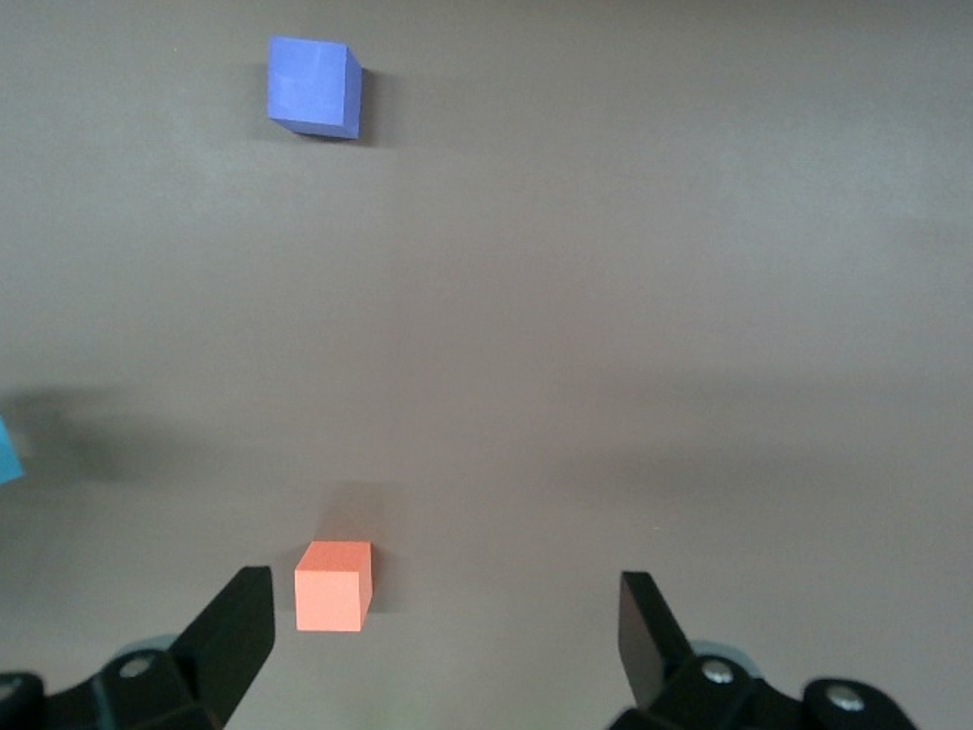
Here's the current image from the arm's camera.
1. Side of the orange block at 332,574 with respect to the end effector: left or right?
left
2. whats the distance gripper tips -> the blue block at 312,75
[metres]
0.423
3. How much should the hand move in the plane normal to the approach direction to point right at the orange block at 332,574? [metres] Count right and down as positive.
-0.132, 0.175
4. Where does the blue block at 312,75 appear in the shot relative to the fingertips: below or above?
above
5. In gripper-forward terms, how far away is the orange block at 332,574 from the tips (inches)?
14.3
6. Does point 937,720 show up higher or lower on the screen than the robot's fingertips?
lower
